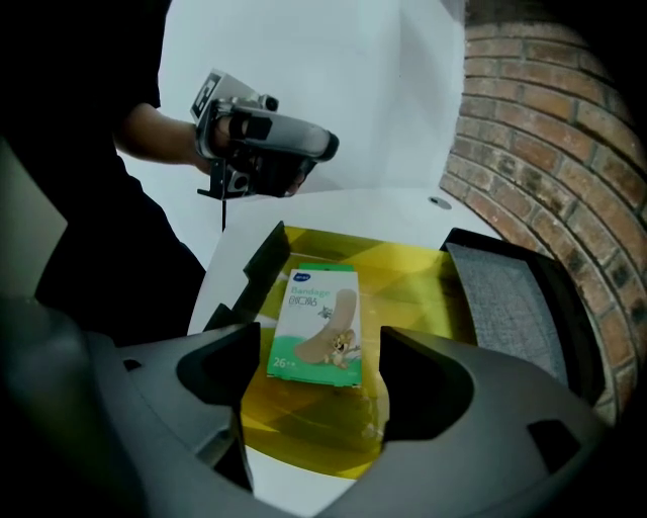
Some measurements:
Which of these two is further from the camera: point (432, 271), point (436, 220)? point (436, 220)
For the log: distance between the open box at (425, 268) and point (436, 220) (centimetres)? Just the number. 18.6
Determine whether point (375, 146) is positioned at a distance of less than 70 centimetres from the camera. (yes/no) Yes.
